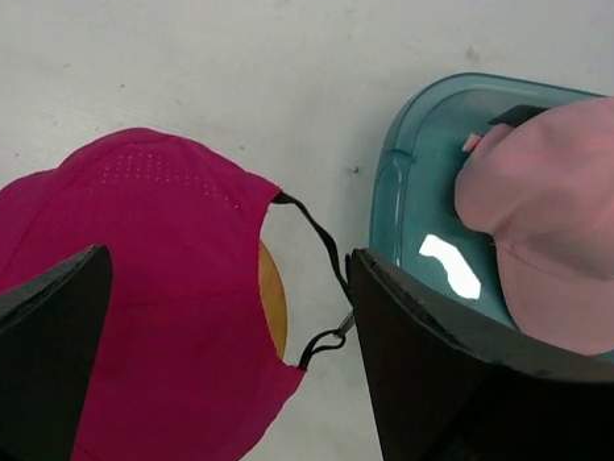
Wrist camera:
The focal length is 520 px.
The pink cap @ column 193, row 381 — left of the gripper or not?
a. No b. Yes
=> b
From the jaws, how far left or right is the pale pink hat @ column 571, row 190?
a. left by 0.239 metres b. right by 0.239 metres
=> b
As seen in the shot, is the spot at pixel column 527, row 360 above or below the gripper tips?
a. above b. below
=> b
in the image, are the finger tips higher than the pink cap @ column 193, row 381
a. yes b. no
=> a
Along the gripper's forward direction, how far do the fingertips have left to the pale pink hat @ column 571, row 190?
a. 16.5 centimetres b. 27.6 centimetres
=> a
